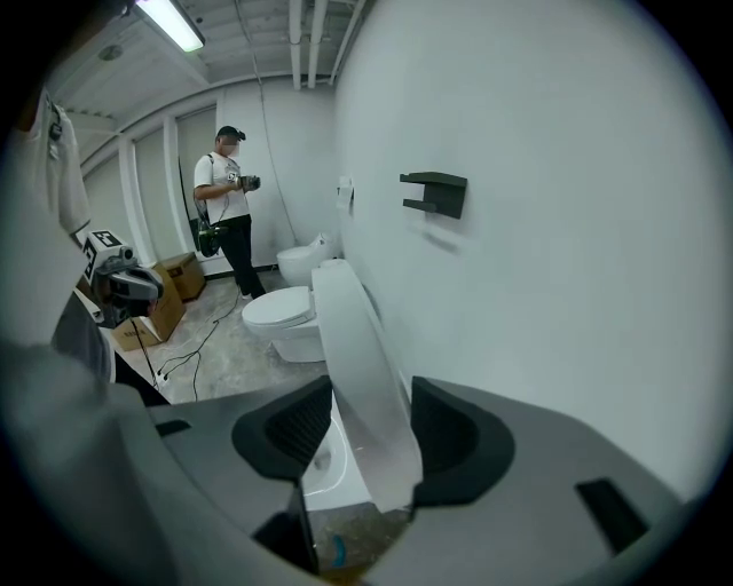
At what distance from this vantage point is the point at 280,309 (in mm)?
940

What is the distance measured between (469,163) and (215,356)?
1830 mm

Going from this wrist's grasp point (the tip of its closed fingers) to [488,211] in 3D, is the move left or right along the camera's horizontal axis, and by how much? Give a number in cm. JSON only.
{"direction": "right", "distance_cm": 24.4}

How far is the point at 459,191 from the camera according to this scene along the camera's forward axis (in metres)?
0.338

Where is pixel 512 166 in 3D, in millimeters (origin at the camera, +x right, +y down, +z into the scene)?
(249, -224, 210)

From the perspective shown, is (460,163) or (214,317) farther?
(214,317)

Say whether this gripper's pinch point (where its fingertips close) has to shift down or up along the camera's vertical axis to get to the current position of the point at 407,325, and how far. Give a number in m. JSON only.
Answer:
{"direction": "down", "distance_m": 0.082}

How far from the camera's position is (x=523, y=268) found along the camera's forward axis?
242 mm

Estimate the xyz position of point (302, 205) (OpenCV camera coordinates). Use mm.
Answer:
(-878, -1155, 2023)

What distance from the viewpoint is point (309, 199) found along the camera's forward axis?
78.74 inches

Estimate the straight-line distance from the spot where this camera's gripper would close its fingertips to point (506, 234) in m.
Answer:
0.344

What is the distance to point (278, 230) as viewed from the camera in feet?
7.061

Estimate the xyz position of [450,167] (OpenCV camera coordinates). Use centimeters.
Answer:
(19.8, -31.2, 34.8)

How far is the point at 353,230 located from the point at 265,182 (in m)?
1.560

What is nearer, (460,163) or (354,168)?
(460,163)

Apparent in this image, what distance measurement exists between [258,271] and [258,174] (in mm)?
1354

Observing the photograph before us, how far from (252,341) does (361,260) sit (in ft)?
3.672

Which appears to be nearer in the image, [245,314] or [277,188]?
[245,314]

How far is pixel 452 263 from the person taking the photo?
41.9 centimetres

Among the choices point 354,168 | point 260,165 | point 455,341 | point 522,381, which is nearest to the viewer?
point 522,381

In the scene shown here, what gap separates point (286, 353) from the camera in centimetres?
108.0

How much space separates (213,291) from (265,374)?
5.515 feet

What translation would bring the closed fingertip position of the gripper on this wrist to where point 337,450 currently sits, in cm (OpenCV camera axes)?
(-8.4, 37.8, 26.8)

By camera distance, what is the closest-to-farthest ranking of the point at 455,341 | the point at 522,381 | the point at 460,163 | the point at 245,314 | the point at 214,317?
1. the point at 522,381
2. the point at 460,163
3. the point at 455,341
4. the point at 245,314
5. the point at 214,317

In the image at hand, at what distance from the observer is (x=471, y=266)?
14.22 inches

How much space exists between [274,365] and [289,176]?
6.987 ft

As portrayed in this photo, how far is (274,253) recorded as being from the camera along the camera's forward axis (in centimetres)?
229.4
